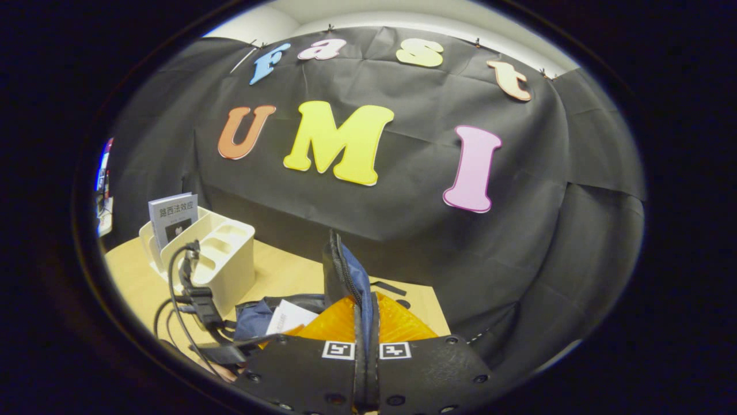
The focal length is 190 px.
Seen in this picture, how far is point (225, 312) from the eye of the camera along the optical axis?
0.300 meters

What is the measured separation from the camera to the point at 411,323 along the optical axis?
90 mm

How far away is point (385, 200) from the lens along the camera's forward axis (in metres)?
0.566

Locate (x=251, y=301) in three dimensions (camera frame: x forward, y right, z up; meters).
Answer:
(0.398, -0.302, -0.231)

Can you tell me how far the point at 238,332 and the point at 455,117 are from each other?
87.7cm

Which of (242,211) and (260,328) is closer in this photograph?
(260,328)

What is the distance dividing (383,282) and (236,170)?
80.0 cm

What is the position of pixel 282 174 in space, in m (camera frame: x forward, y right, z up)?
(0.628, -0.303, 0.209)

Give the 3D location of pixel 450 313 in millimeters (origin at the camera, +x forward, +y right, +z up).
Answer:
(623, 343, -400)

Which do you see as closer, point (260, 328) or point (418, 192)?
point (260, 328)

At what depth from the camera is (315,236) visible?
2.115 ft

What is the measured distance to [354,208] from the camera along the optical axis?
593 millimetres

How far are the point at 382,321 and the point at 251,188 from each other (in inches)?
30.09

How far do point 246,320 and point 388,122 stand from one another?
0.728 metres

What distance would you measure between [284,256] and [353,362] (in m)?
0.699

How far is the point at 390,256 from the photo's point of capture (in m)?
0.622

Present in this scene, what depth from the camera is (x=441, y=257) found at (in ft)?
1.918

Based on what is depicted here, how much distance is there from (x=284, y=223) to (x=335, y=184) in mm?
258

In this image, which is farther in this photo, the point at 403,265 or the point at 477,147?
the point at 403,265

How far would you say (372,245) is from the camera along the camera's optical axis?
61.0cm

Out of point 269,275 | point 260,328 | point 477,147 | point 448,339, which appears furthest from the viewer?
point 269,275

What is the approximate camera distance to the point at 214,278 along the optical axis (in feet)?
0.844

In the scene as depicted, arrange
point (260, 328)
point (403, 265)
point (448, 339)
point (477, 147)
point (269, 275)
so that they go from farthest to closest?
point (403, 265)
point (269, 275)
point (477, 147)
point (260, 328)
point (448, 339)
